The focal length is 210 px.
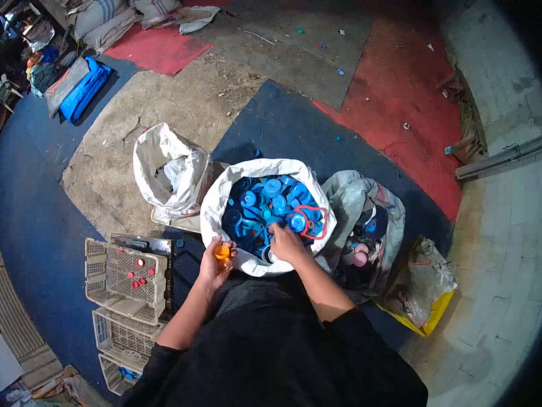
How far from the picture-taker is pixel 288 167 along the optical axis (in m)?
0.593

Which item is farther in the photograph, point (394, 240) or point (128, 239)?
point (128, 239)

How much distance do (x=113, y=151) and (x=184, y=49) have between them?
1175 mm

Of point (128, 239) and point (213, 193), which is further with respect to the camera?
point (128, 239)

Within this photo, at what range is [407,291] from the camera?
924mm

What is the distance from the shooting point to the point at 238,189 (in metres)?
0.637

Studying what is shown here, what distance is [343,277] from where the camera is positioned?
80.3 centimetres

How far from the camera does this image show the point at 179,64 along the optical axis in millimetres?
1474

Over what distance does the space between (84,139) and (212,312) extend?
6.454ft

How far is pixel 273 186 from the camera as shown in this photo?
0.636 meters

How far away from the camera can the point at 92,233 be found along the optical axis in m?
1.263

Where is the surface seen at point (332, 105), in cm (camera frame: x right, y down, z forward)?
(55.1, -84.1, 161.6)

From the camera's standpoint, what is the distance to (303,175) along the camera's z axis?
0.590 m

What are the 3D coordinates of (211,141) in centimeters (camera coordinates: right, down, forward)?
(-42.7, -45.7, 143.8)

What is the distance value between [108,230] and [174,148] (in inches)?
47.24

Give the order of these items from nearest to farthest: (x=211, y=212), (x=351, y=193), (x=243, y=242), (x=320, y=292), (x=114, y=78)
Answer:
(x=320, y=292) < (x=211, y=212) < (x=243, y=242) < (x=351, y=193) < (x=114, y=78)

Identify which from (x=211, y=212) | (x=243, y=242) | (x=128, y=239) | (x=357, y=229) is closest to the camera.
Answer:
(x=211, y=212)

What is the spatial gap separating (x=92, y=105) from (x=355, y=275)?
246.3cm

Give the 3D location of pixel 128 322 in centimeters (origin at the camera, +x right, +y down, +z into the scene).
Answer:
(-75.0, 65.7, 79.1)

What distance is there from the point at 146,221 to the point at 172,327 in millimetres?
1182

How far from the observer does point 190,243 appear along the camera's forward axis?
1.364 metres

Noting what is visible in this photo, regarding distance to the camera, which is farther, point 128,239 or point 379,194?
point 128,239

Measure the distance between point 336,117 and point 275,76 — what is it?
64.4 cm
